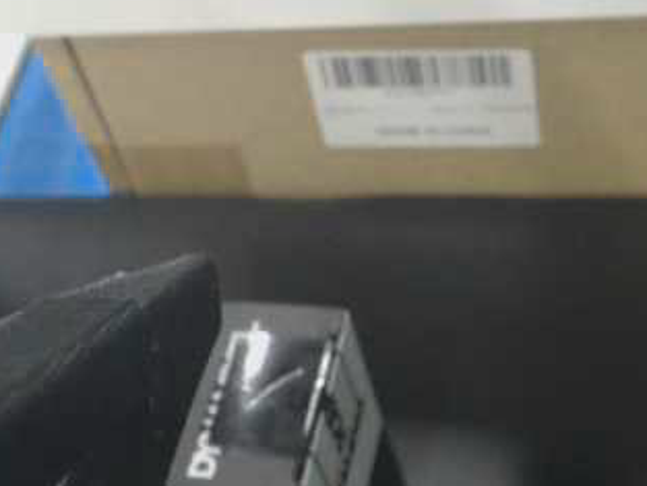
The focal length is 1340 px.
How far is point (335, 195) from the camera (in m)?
0.450
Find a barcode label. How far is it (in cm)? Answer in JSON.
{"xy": [422, 98], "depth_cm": 41.1}
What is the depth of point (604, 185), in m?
0.432
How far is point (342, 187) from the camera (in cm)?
44.7
